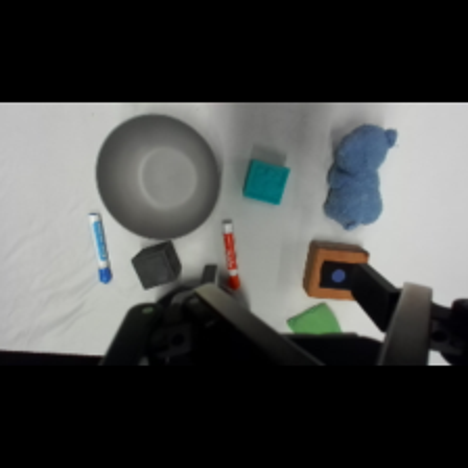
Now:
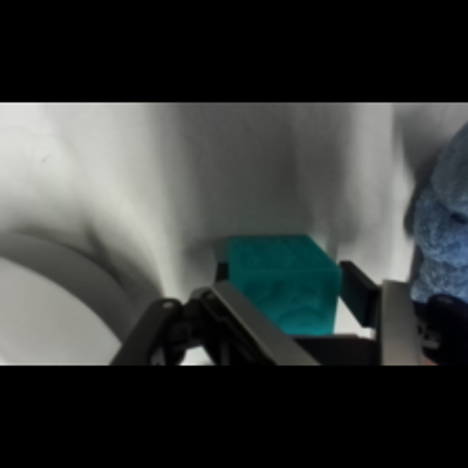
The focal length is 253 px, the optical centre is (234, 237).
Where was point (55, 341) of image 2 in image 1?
[168, 186]
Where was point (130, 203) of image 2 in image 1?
[222, 135]
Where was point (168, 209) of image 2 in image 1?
[236, 142]
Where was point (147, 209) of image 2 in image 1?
[228, 140]
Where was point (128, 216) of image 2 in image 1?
[220, 140]
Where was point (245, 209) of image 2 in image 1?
[265, 151]
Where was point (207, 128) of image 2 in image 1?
[260, 116]
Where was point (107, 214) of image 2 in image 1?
[212, 137]
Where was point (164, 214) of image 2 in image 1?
[233, 143]
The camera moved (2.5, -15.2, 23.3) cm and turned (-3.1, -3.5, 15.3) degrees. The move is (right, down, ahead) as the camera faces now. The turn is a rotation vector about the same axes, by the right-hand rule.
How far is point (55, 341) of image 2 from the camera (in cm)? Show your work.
Same point in image 1: (168, 186)
Lens distortion: small
Corrected for the turn = (168, 186) rotated by (3.1, 3.5, -15.3) degrees = (171, 190)
Disparity in y = 190 - 341 = -151 px
Pixels from centre = 190 - 237 = -47 px
Depth = (focal length · move down - pixels from centre · move ahead) / disparity = (253 · (-15.2) - (-47) · 23.3) / (-151) = (-3845.6 - (-1095.1)) / (-151) = -2750.5 / (-151) = 18.2 cm
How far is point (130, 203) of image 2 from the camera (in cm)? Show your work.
Same point in image 1: (222, 135)
Lens distortion: small
Corrected for the turn = (222, 135) rotated by (3.1, 3.5, -15.3) degrees = (208, 124)
Disparity in y = 124 - 203 = -79 px
Pixels from centre = 124 - 237 = -113 px
Depth = (focal length · move down - pixels from centre · move ahead) / disparity = (253 · (-15.2) - (-113) · 23.3) / (-79) = (-3845.6 - (-2632.9)) / (-79) = -1212.7 / (-79) = 15.4 cm
